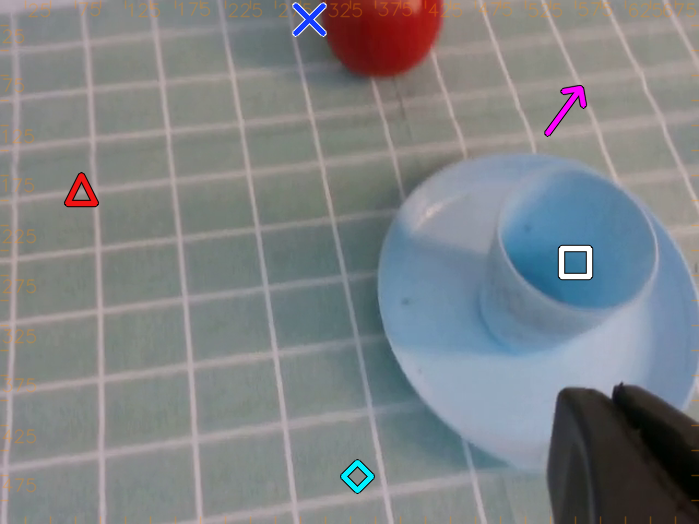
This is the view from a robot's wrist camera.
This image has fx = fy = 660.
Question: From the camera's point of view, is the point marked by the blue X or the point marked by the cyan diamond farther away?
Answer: The point marked by the blue X

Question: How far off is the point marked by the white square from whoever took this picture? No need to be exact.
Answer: 0.38 m

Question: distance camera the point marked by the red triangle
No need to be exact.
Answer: 0.43 m

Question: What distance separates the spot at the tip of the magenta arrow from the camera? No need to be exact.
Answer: 0.49 m

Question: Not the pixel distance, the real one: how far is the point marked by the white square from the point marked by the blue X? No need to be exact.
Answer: 0.27 m

